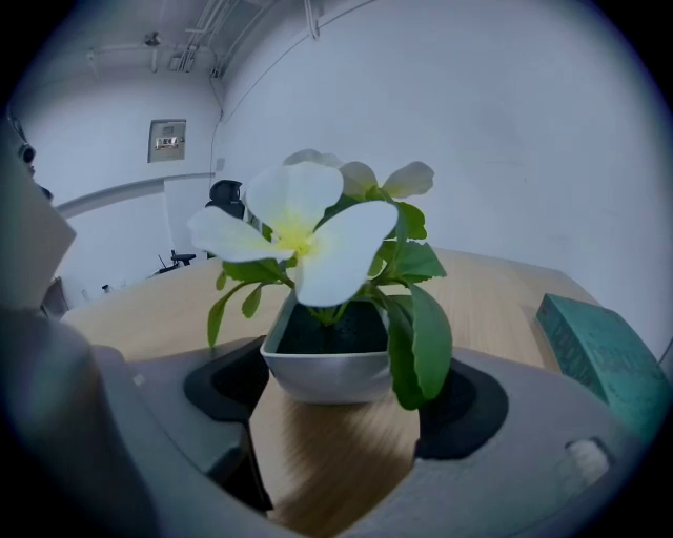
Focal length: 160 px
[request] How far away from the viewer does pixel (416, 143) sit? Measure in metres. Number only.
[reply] 0.439
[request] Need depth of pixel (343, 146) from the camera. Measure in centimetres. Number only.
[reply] 60.9
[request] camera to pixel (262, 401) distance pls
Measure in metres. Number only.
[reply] 0.090
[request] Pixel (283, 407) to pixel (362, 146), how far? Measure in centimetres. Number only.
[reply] 76.7
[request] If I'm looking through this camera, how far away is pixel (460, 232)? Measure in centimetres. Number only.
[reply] 45.0
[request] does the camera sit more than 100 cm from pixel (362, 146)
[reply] Nope.
